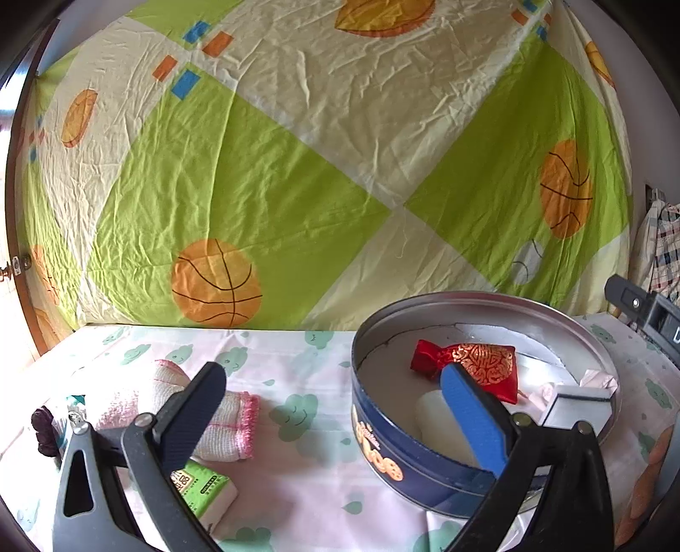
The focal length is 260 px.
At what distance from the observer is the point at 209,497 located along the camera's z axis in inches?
4.52

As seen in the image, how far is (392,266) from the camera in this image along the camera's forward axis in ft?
1.094

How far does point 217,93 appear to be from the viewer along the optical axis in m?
0.230

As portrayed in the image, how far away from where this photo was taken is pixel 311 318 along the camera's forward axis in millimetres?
370

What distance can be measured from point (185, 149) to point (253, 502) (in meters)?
0.378

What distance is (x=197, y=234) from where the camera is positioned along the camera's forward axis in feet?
0.982

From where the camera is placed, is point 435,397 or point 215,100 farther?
point 215,100

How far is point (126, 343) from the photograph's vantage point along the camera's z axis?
0.350m

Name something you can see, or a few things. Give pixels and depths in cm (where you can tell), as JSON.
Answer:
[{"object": "pink cloth", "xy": [599, 378]}, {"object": "pink-edged white towel", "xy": [221, 421], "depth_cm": 17.4}, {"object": "white roll", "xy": [442, 425], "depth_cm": 16.0}, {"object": "round blue tin", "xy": [429, 465], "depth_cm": 11.0}, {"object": "green tissue pack", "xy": [204, 493], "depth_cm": 11.7}]

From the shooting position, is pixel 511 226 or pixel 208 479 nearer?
pixel 208 479

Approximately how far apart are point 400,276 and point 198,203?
0.282 meters

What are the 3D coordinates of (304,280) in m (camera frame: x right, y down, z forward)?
(-0.036, -0.013, 0.338)

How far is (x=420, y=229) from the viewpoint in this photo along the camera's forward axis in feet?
1.012

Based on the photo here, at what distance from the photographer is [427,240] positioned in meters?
0.316

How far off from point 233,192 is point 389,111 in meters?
0.206

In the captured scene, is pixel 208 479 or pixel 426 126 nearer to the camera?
pixel 208 479

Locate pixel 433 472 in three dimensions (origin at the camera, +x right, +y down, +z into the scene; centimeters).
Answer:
(5.5, 10.0, 10.9)

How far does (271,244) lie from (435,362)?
0.229m
